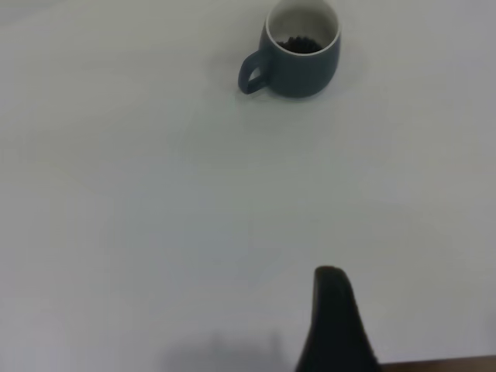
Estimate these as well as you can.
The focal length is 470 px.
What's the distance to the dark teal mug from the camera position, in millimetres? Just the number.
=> 531
